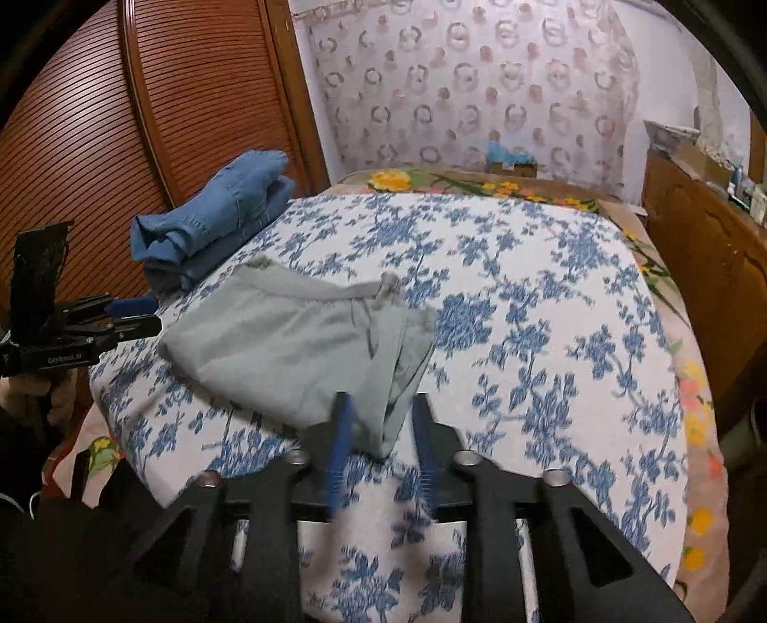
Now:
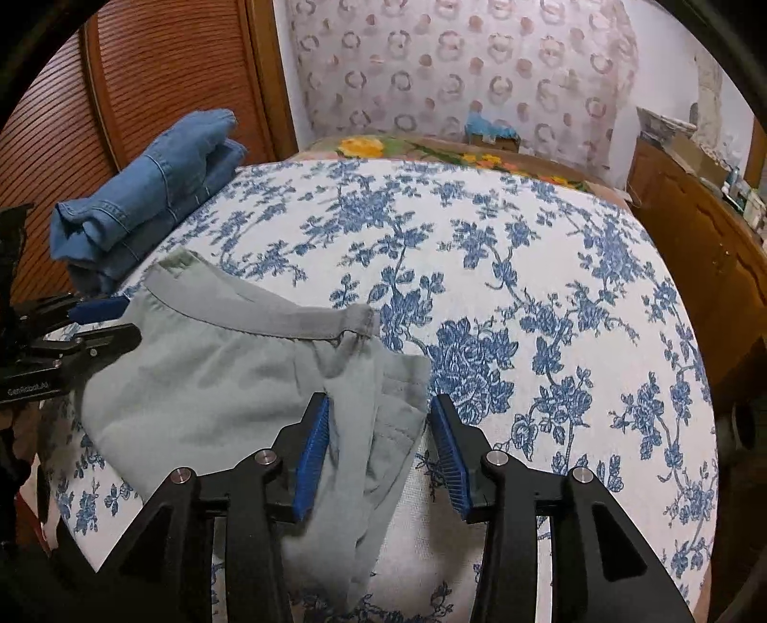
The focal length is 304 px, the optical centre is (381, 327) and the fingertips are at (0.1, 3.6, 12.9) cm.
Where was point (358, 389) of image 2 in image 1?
[391, 320]
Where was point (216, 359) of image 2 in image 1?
[296, 317]
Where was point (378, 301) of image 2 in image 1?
[405, 285]
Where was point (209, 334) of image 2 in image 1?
[291, 303]
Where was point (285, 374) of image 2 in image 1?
[345, 319]
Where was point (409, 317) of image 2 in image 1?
[425, 294]
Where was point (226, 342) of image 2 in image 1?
[304, 307]
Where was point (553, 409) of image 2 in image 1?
[519, 343]
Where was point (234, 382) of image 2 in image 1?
[310, 328]
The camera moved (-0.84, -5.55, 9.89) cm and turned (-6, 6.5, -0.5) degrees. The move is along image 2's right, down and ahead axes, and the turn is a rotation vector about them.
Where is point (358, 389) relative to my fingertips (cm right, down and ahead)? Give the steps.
Same point in image 1: (391, 320)
Lens distortion: small
Without the rotation = (391, 320) rotated by (6, -6.5, 0.5) degrees = (357, 288)
Shift in y = 288 - 389 = -101 px
Pixels from centre = 288 - 327 = -39 px
Depth = (focal length * move down - pixels from centre * move ahead) / shift = (304 * (-5.55) - (-39) * 9.89) / (-101) = (-1687.2 - (-385.71)) / (-101) = -1301.49 / (-101) = 12.9 cm
Right of the camera = (x - centre x) * depth / focal length = (358 - 381) * 12.9 / 304 = -1.0 cm
Down from the camera = (y - centre y) * depth / focal length = (389 - 327) * 12.9 / 304 = 2.6 cm
Offset = (right, down, depth) - fingertips = (-1.0, 2.6, 12.9) - (0.1, 3.6, 12.9) = (-1.1, -1.0, 0.0) cm
Is that point where the fingertips would close? yes
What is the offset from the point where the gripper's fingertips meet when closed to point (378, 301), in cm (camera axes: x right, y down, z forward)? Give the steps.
Same point in image 1: (405, 285)
Lens distortion: small
Without the rotation = (405, 285) rotated by (6, -6.5, 0.5) degrees = (371, 252)
Shift in y = 252 - 301 = -49 px
Pixels from centre = 252 - 327 = -75 px
Depth = (focal length * move down - pixels from centre * move ahead) / shift = (304 * (-5.55) - (-75) * 9.89) / (-49) = (-1687.2 - (-741.75)) / (-49) = -945.45 / (-49) = 19.3 cm
Right of the camera = (x - centre x) * depth / focal length = (378 - 381) * 19.3 / 304 = -0.2 cm
Down from the camera = (y - centre y) * depth / focal length = (301 - 327) * 19.3 / 304 = -1.7 cm
Offset = (right, down, depth) - fingertips = (-0.2, -1.7, 19.3) - (0.1, 3.6, 12.9) = (-0.3, -5.3, 6.4) cm
Is that point where the fingertips would close? no
